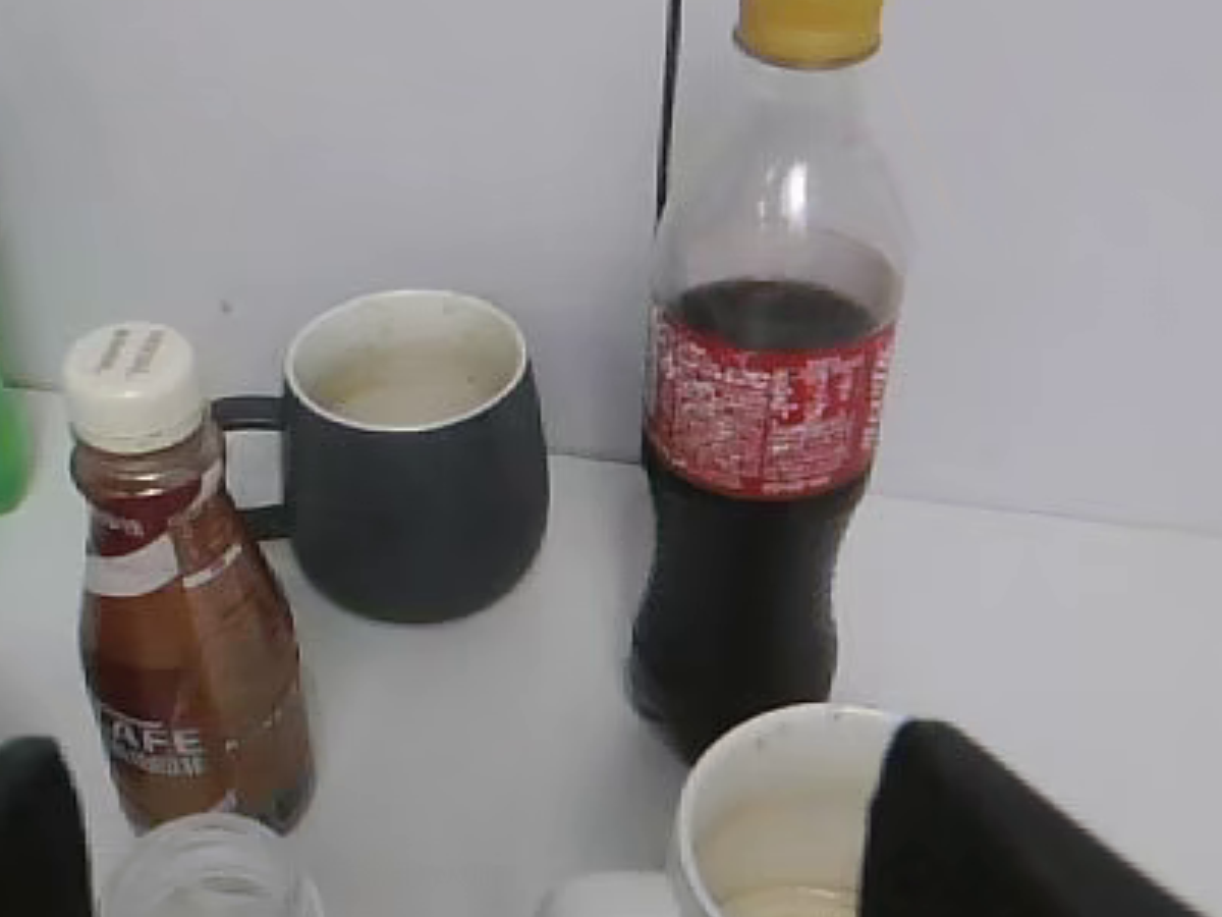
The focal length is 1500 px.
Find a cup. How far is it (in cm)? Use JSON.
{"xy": [374, 441], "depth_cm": 43.9}
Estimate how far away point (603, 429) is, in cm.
54.8
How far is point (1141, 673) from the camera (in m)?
0.465
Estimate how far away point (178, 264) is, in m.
0.542
